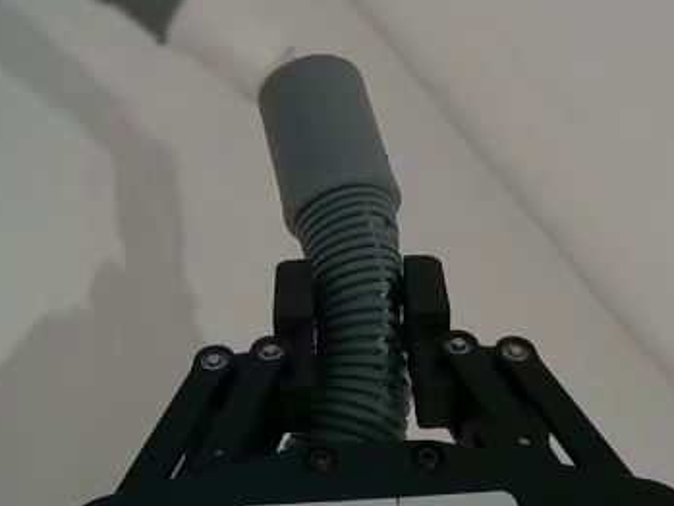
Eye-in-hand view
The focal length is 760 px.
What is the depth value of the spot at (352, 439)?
146 millimetres
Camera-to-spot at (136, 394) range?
226 millimetres
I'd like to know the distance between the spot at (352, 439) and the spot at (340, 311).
25 millimetres
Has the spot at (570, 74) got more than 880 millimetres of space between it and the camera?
no
